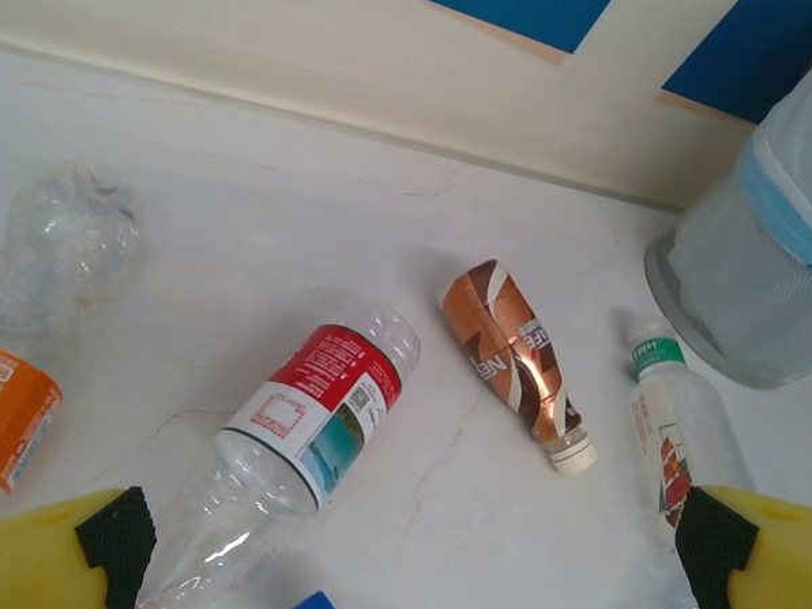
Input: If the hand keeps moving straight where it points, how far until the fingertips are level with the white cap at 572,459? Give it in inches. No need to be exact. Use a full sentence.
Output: Looking down the gripper's axis, the fingertips are behind the white cap at 572,459 by 9 in.
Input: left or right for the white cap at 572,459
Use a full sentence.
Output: For alignment with the white cap at 572,459, the direction of travel is right.
